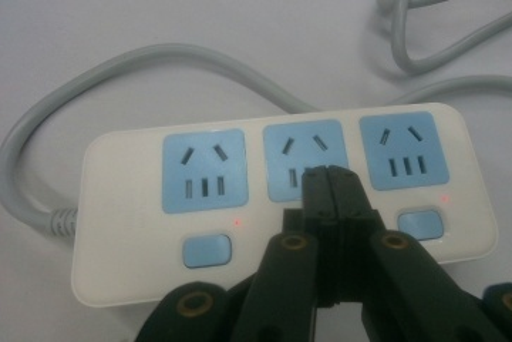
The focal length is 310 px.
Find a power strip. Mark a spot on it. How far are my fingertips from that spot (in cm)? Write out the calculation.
Where the fingertips would meet: pixel (324, 188), depth ≈ 11.2 cm
Power strip: pixel (192, 187), depth ≈ 12.4 cm
Ahead = object depth - fingertip depth = 12.4 - 11.2 = 1.2 cm
Right of the fingertips ≈ -5.2 cm
Down from the fingertips ≈ 0.0 cm
Straight-line distance = sqrt(ahead^2 + right^2 + down^2) = sqrt(1.2^2 + (-5.2)^2 + 0.0^2) = 5.3 cm
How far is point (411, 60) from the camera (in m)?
0.172
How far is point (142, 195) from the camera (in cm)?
12.3
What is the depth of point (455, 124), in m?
0.138
